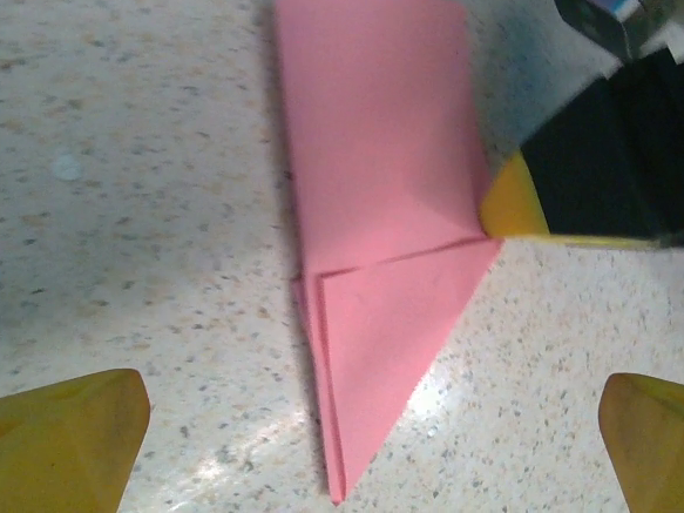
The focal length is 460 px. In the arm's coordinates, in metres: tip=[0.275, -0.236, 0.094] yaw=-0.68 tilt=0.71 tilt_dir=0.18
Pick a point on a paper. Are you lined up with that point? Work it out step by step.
Paper: pixel (390, 171)
Spot straight below the gripper: (258, 333)
Offset right in the image ≈ 0.052 m
Offset up in the image ≈ 0.063 m
Image right, in the arm's axes = (cos(yaw), sin(yaw)) = (cos(-0.68), sin(-0.68)) = (0.778, -0.629)
Image up, in the arm's axes = (-sin(yaw), cos(yaw)) = (0.629, 0.778)
Move = offset right × image right + offset up × image up = 0.052 × (0.778, -0.629) + 0.063 × (0.629, 0.778) = (0.080, 0.016) m
Target = tip + move = (0.275, -0.236) + (0.080, 0.016) = (0.355, -0.220) m
Distance to move = √(0.080² + 0.016²) = 0.082 m
Lined up (within 0.02 m)? 0.082 ≥ 0.02, so no
